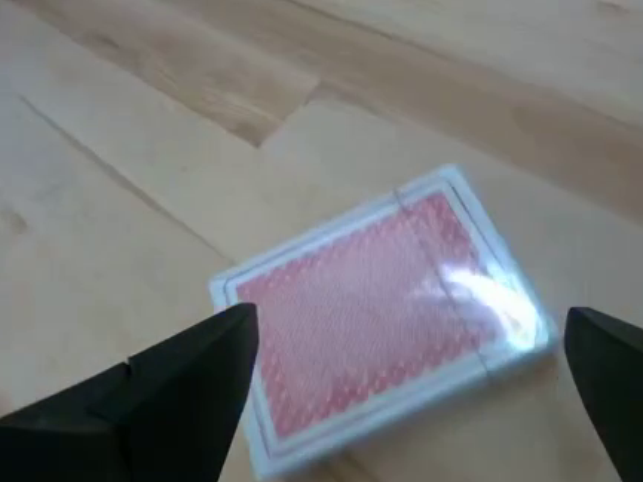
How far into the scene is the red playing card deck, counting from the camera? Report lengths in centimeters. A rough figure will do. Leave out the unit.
14
